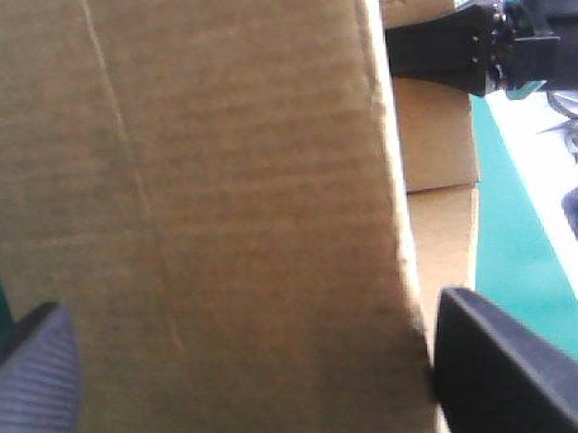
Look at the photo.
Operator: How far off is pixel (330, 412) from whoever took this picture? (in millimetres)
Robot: 131 mm
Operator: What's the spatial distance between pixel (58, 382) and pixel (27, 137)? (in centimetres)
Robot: 5.0 cm
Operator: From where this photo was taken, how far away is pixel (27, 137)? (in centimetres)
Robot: 12.6 cm
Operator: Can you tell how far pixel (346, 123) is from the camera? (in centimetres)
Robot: 11.0 cm
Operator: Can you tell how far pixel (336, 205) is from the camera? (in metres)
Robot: 0.116 m
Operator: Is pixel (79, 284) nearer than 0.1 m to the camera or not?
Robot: No
